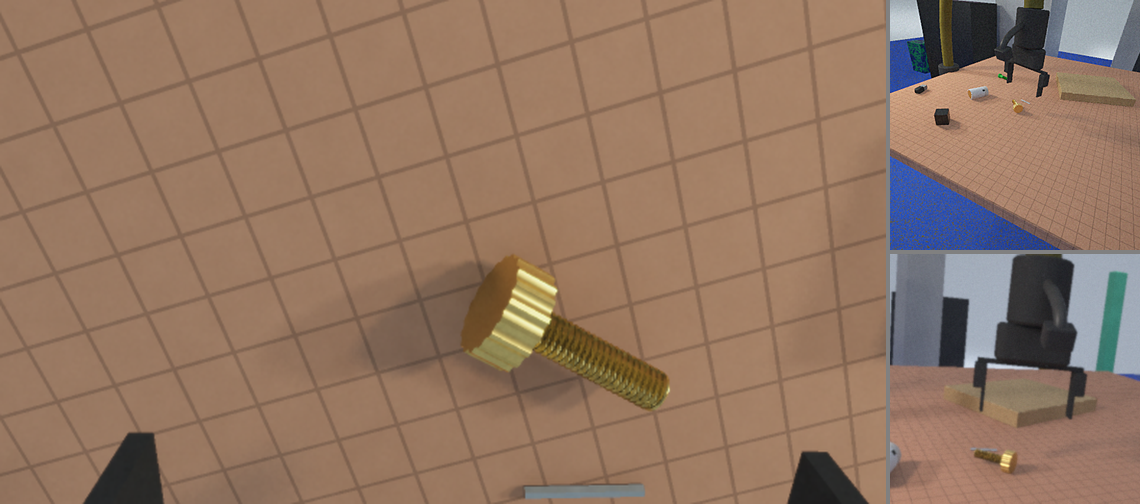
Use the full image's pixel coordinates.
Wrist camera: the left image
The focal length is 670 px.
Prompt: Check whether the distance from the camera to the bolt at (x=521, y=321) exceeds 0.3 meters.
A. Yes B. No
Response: B

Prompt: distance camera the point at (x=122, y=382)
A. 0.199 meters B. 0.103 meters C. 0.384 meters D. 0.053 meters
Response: A

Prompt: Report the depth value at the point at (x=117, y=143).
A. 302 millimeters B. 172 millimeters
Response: B

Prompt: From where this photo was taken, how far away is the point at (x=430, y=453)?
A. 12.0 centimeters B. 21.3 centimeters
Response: B

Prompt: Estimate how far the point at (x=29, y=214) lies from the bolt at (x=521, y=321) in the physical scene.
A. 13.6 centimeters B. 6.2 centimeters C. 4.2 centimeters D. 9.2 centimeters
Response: A

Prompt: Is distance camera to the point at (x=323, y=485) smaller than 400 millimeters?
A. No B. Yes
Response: B

